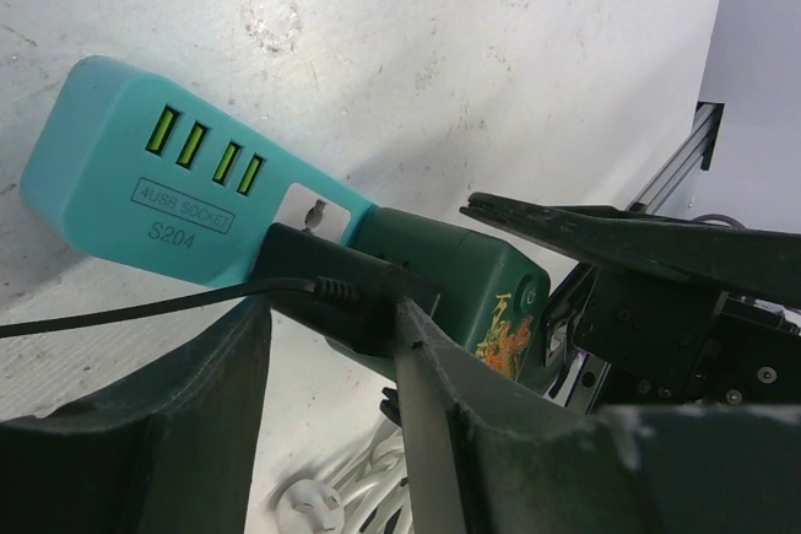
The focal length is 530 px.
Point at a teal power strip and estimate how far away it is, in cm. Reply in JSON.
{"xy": [161, 184], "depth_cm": 14.0}
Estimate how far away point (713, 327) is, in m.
0.172
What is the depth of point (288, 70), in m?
0.192
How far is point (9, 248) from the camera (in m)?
0.148
